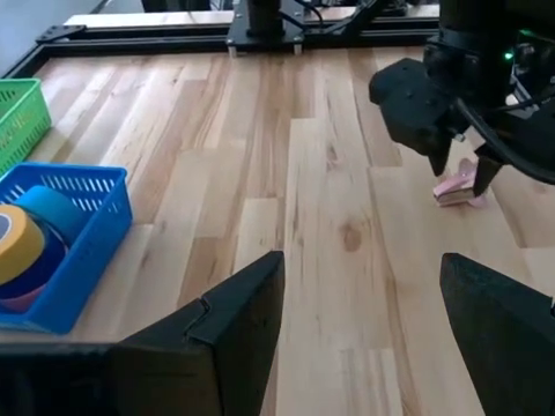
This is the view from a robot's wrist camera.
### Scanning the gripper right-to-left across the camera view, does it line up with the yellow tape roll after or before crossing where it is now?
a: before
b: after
b

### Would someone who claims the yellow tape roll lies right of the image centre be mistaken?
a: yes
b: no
a

